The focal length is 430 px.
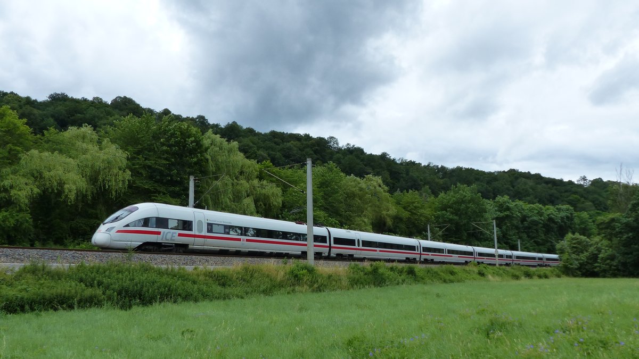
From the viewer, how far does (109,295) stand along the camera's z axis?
1292cm

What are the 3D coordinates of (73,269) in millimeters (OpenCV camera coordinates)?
(-8123, 2986, 14133)

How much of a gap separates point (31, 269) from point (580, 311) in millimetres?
15012

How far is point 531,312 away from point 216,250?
780 inches

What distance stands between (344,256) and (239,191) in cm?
1246

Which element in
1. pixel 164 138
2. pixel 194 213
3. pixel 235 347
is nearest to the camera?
pixel 235 347

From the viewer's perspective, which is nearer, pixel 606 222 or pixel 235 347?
pixel 235 347

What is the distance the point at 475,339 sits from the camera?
21.4ft

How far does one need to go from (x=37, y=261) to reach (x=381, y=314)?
11.7 m

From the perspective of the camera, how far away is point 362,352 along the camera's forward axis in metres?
5.98

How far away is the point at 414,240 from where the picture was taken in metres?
44.7

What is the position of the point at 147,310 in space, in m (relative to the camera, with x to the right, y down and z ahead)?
(-4.69, 3.56, 11.66)

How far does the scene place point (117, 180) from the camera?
33406 mm

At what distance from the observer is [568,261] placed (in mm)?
57188

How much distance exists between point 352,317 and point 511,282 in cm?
2812

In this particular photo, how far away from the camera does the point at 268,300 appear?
15.0m

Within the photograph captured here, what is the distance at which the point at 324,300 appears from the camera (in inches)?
595

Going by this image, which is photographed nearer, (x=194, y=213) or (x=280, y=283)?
(x=280, y=283)

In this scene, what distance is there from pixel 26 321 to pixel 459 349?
920cm

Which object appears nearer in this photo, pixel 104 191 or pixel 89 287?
pixel 89 287

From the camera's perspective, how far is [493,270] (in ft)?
140

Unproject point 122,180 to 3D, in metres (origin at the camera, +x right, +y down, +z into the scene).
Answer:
(-15.66, 0.04, 34.00)

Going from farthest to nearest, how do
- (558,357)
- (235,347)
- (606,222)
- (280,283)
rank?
(606,222), (280,283), (235,347), (558,357)
